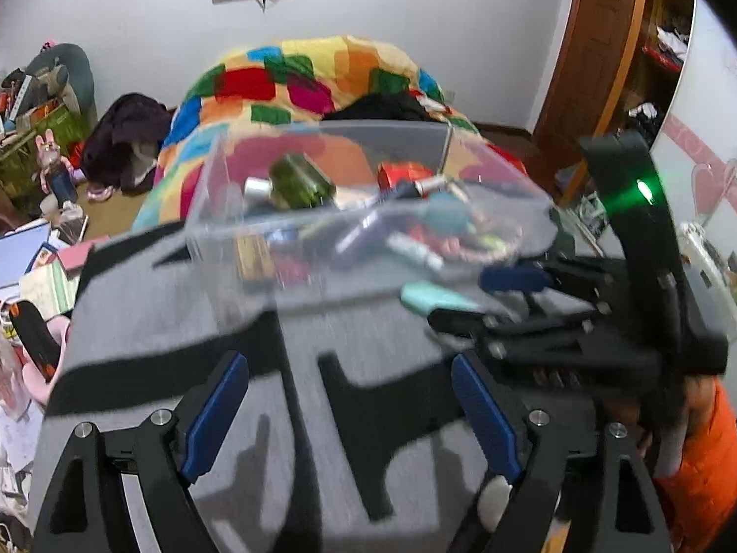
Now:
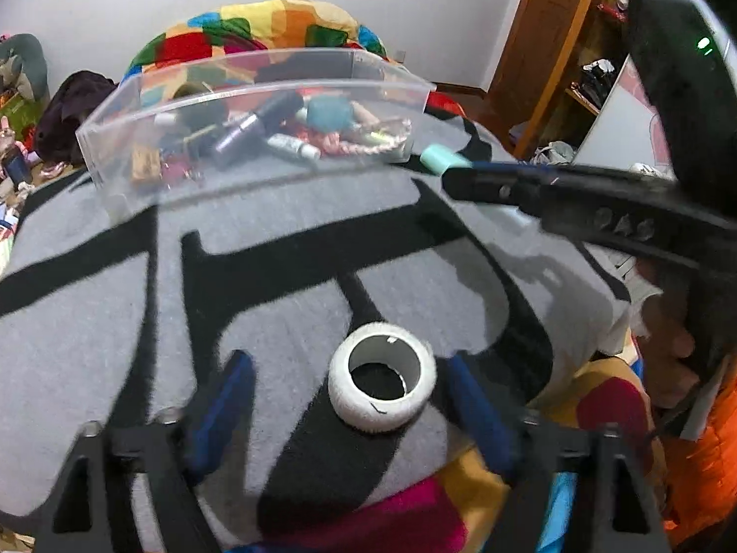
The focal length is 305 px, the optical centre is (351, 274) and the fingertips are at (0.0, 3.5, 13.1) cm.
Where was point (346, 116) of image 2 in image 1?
[464, 219]
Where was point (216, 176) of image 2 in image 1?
[335, 278]
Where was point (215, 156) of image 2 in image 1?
[334, 257]
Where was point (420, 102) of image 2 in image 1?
[532, 209]
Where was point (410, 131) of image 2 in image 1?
[520, 239]
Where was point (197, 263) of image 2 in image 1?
[342, 394]
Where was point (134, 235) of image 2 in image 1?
[256, 348]
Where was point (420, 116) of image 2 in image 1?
[528, 220]
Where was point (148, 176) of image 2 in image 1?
[261, 276]
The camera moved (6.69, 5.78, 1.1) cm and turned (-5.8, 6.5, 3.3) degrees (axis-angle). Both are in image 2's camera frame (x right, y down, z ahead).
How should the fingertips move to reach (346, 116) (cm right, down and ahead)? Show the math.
Same point in image 1: (464, 219)
Lens distortion: too large to triangulate
Estimated depth: about 19.5 cm
Right of the camera: about -0.3 cm
Down from the camera: about -11.2 cm
Offset = (right, down, depth) - fingertips = (-0.3, -11.2, 19.5) - (0.0, 3.5, 13.1) = (-0.3, -14.7, 6.4) cm
Would the fingertips close on that exact spot? no
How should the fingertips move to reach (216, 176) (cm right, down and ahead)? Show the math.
Same point in image 1: (335, 278)
Lens distortion: too large to triangulate
Estimated depth: about 19.2 cm
Right of the camera: about -9.5 cm
Down from the camera: about -6.9 cm
Offset = (right, down, depth) - fingertips = (-9.5, -6.9, 19.2) - (0.0, 3.5, 13.1) = (-9.5, -10.4, 6.1) cm
Would the fingertips close on that exact spot? no
